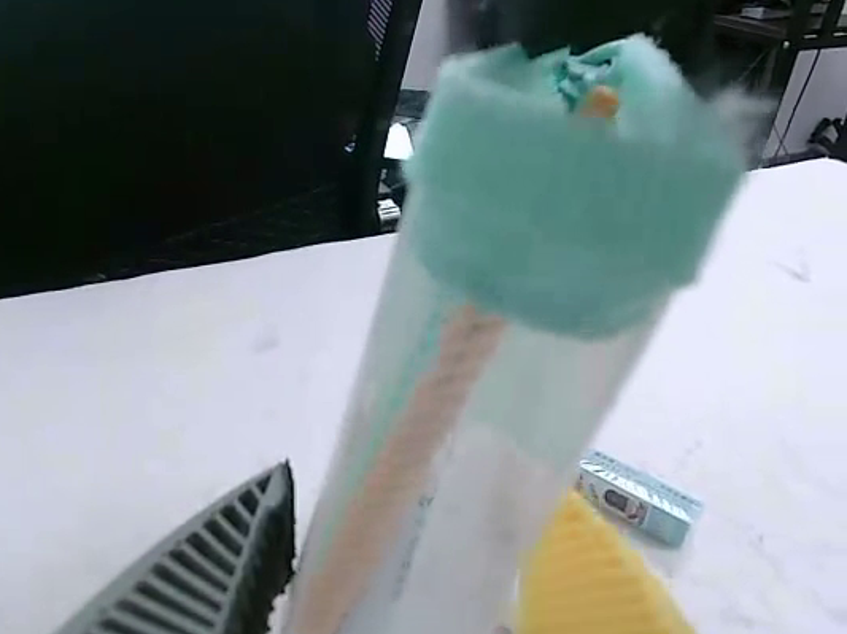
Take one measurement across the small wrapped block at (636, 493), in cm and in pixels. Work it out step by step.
True span ≈ 2.3 cm
Endpoints: (621, 521), (648, 474)
Apparent span = √((648 - 621)² + (521 - 474)²) = 54 px
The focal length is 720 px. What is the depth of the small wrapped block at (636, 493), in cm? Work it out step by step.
Distance = focal length · true span / apparent span = 720 · 2.3 / 54 = 30.7 cm
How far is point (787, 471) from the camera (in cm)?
33.2
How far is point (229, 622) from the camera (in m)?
0.09
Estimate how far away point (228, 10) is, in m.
0.57
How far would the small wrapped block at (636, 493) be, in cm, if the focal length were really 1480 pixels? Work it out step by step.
Distance = focal length · true span / apparent span = 1480 · 2.3 / 54 = 63.0 cm
